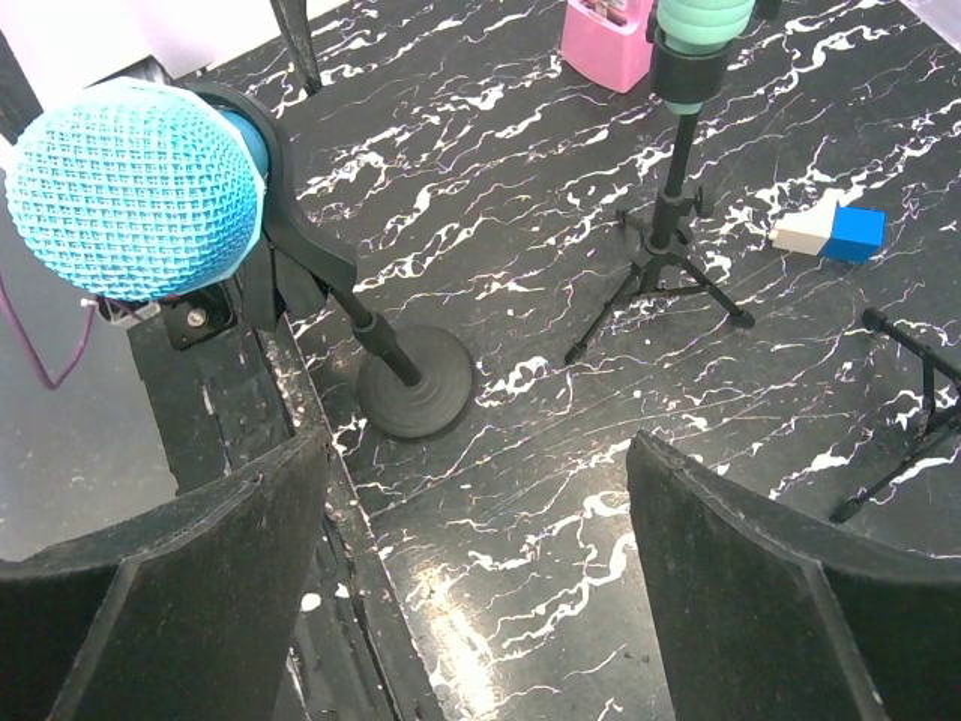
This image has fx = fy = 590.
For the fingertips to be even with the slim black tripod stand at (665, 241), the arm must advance 10 in.
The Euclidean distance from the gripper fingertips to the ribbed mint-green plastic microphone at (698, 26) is 6 in.
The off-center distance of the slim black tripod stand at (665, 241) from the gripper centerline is 5 in right.
